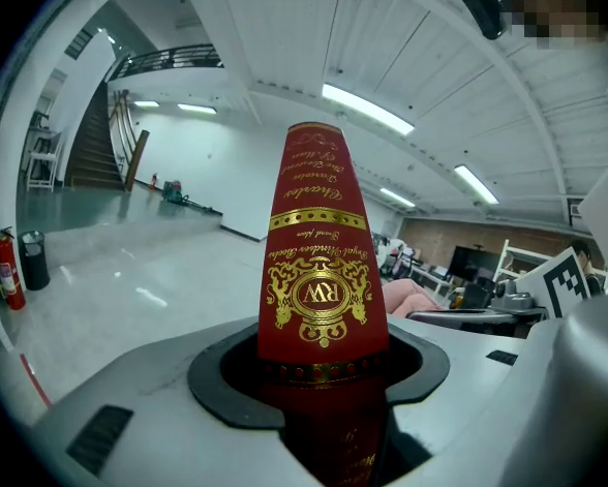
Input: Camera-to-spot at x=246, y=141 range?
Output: Approximately 3.03 meters.
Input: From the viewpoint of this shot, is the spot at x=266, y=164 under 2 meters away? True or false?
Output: False.
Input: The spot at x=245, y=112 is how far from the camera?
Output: Approximately 2.85 meters.
